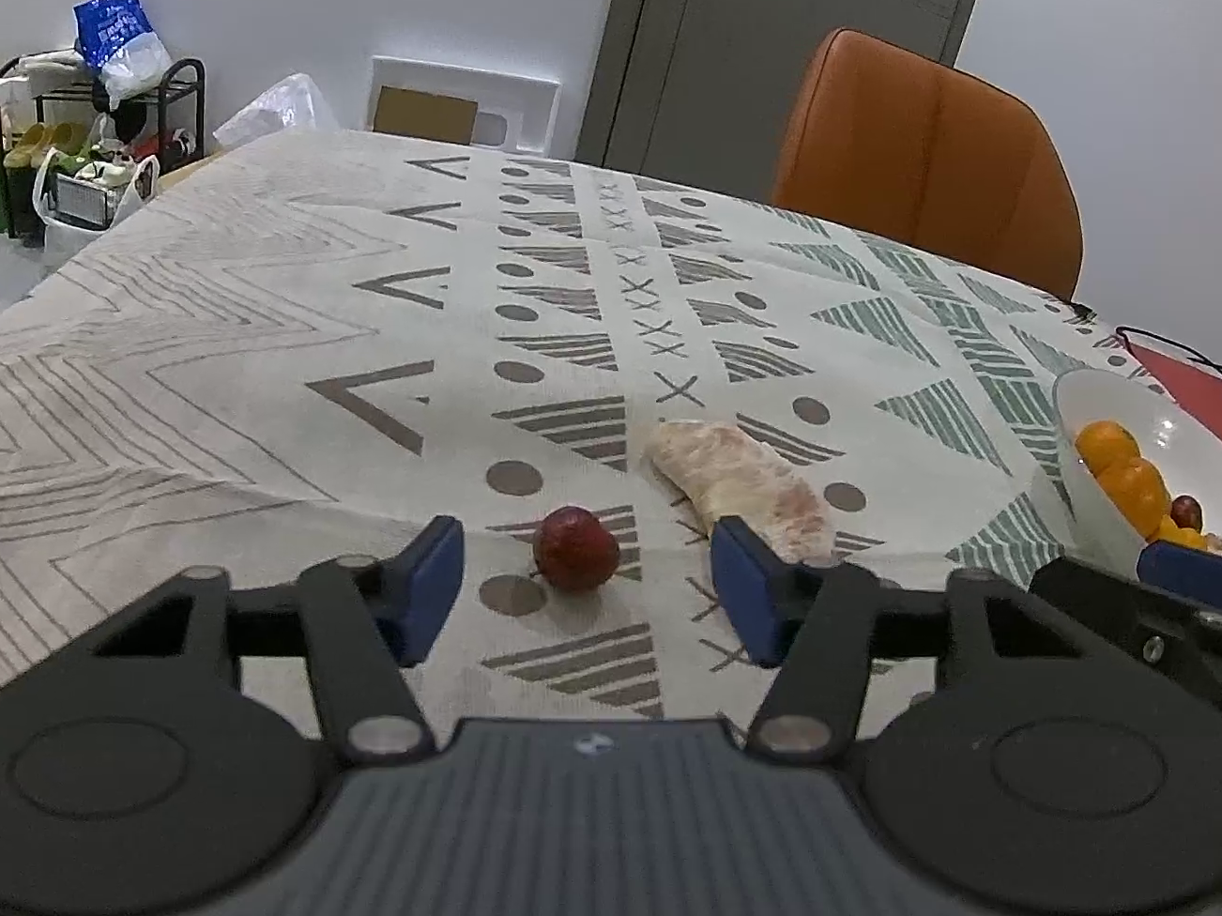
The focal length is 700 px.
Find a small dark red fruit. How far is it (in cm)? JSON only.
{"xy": [574, 549], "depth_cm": 18.8}
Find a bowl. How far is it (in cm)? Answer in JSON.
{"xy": [1106, 532], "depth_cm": 22.9}
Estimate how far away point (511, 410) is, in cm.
24.6
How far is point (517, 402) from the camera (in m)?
0.249
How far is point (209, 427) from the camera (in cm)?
20.6
